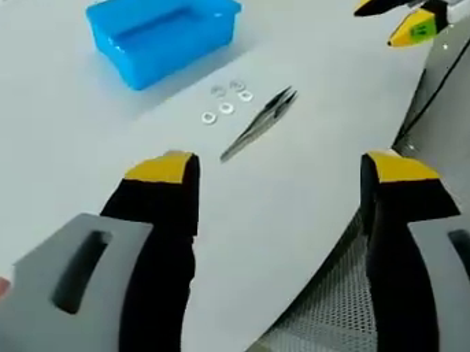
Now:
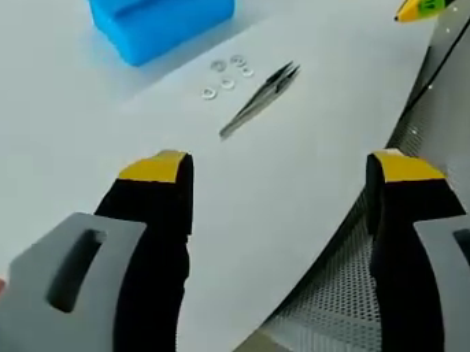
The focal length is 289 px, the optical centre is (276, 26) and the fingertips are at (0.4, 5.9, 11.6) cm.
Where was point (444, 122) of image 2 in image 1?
[439, 147]
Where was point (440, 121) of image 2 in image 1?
[435, 146]
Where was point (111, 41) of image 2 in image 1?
[113, 64]
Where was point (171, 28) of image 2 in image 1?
[173, 52]
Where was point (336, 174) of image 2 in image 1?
[332, 196]
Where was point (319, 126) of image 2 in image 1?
[316, 150]
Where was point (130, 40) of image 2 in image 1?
[133, 64]
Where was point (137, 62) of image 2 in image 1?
[139, 86]
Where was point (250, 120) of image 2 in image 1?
[249, 144]
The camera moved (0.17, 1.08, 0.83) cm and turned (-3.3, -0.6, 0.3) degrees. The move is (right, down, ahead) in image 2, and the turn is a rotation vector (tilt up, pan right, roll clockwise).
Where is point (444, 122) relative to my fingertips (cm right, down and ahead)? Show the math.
Same point in image 1: (439, 147)
Lens distortion: too large to triangulate
Depth ≈ 25.5 cm
Right of the camera ≈ 17.7 cm
Down from the camera ≈ 10.1 cm
From the fingertips = (right, down, depth) - fingertips = (17.7, 10.1, 25.5) - (0.4, 5.9, 11.6) = (17.3, 4.2, 13.9) cm
Would the fingertips close on that exact spot? no
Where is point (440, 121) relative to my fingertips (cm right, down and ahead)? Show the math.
Same point in image 1: (435, 146)
Lens distortion: too large to triangulate
Depth ≈ 26.0 cm
Right of the camera ≈ 17.4 cm
Down from the camera ≈ 10.1 cm
From the fingertips = (right, down, depth) - fingertips = (17.4, 10.1, 26.0) - (0.4, 5.9, 11.6) = (17.0, 4.2, 14.4) cm
Would the fingertips close on that exact spot? no
